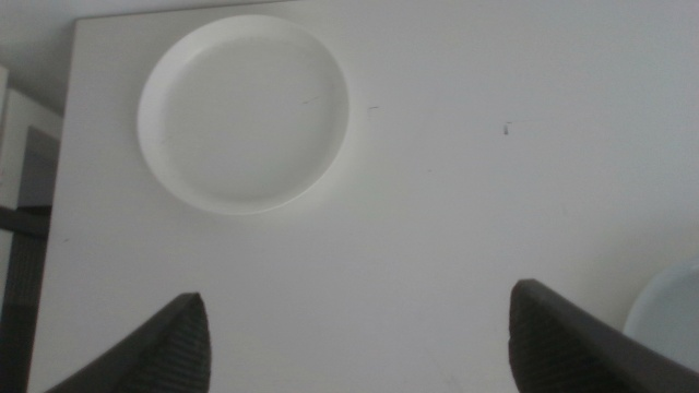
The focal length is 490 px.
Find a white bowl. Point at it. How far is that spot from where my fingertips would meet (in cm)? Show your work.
Where the fingertips would meet: at (365, 325), depth ≈ 11.9 cm
White bowl: at (243, 109), depth ≈ 44.5 cm
Forward = object depth − fingertip depth = 44.5 − 11.9 = 32.6 cm
Right of the fingertips ≈ -9.9 cm
Down from the fingertips ≈ -10.9 cm
Distance = √(forward² + right² + down²) = √(32.6² + (-9.9)² + (-10.9)²) = 35.8 cm
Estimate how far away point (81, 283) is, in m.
0.42
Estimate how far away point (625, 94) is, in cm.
42.0
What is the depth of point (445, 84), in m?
0.43
